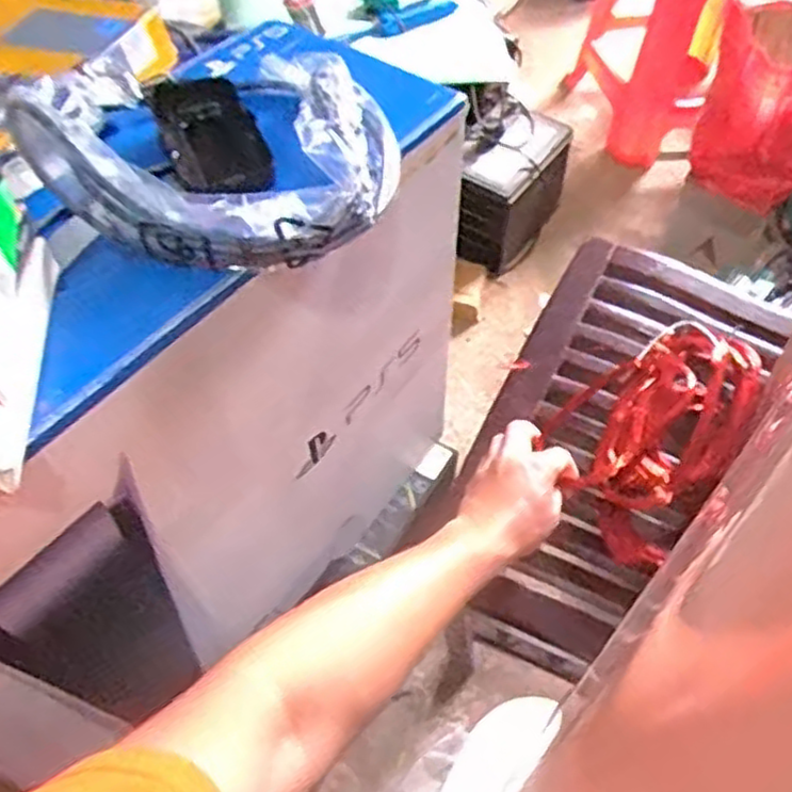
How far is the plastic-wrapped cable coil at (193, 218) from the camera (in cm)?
42.7
